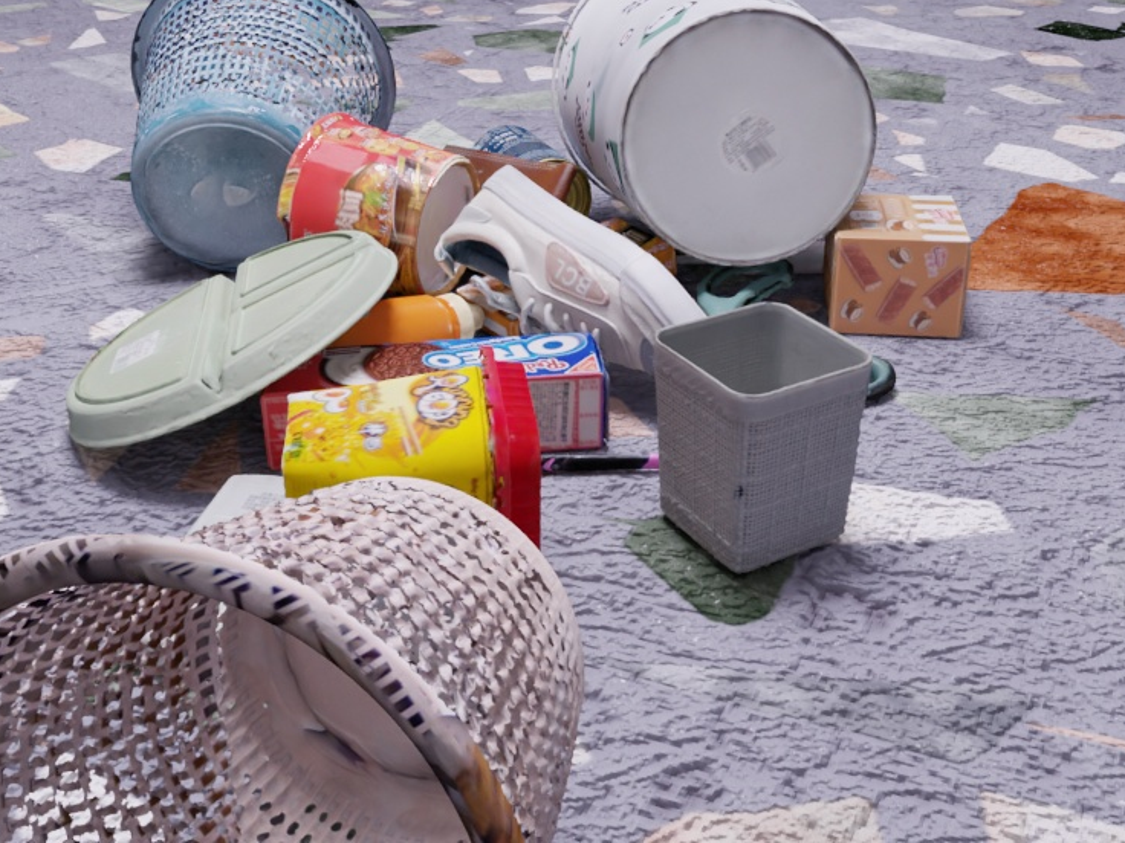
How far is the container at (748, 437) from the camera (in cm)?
76.0
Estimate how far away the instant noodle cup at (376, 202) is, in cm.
104.7
